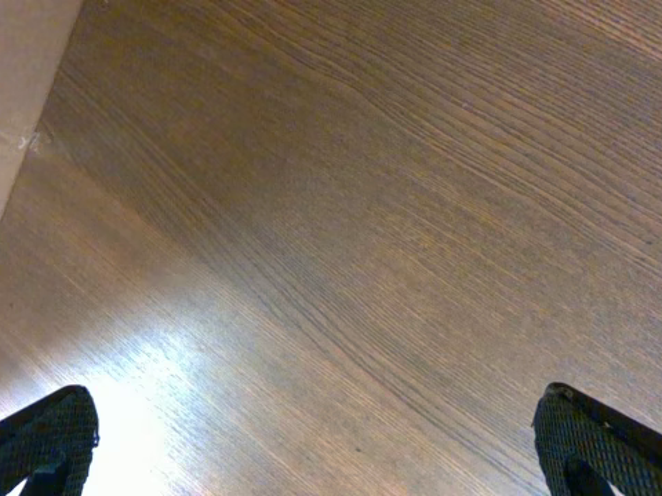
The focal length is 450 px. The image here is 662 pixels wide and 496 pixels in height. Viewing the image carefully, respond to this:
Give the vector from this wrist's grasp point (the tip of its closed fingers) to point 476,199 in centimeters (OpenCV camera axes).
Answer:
(10.1, -6.7, 20.9)

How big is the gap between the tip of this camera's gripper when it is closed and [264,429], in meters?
0.301

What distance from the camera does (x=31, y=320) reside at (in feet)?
1.466

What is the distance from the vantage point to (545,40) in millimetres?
284

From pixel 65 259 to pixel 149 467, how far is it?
0.701 feet

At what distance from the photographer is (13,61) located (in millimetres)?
376

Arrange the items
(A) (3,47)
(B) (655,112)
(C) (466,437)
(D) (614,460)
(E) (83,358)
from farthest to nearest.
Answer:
(E) (83,358), (A) (3,47), (C) (466,437), (B) (655,112), (D) (614,460)

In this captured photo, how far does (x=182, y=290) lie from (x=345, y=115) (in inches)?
7.91

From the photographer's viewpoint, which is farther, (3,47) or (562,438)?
(3,47)

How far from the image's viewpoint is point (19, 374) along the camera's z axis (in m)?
0.459

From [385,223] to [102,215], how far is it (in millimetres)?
263

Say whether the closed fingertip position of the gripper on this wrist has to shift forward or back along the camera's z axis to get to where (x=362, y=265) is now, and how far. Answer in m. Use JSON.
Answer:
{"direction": "forward", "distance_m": 0.237}

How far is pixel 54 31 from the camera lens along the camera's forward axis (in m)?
0.390

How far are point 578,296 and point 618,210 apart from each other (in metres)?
0.059

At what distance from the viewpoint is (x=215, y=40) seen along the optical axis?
1.175 ft

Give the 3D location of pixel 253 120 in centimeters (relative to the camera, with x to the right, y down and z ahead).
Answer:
(-6.2, -10.1, 35.2)

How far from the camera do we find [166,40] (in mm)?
373

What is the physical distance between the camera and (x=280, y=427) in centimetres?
36.3

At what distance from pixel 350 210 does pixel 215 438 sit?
0.231m

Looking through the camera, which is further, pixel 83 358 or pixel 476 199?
pixel 83 358

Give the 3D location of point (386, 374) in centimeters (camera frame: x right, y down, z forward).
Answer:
(4.1, 9.3, 33.2)

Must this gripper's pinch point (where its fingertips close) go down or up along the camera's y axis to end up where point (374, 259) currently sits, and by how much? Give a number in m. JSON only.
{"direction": "up", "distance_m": 0.025}

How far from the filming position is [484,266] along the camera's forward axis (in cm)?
30.5

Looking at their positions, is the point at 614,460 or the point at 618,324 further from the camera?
the point at 618,324

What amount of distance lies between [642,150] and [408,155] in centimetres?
14.0

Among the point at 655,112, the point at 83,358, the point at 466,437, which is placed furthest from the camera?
the point at 83,358

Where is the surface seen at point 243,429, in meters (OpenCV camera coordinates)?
(-0.074, 0.153, 0.375)
